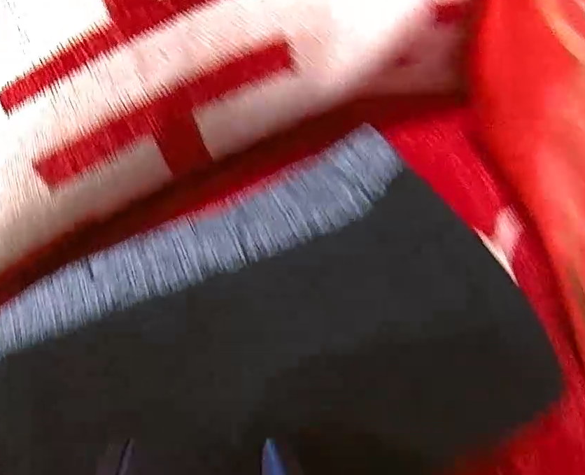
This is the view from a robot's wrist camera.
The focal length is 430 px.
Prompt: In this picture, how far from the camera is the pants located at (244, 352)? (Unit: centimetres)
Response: 17.1 cm

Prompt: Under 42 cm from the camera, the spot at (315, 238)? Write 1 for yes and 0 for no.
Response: 1

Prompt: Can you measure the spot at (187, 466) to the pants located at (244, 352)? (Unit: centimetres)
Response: 5.4 cm

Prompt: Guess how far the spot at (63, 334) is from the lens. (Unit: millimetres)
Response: 191 mm

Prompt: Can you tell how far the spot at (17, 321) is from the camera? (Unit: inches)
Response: 7.8 in

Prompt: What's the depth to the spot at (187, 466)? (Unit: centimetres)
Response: 15.2 cm

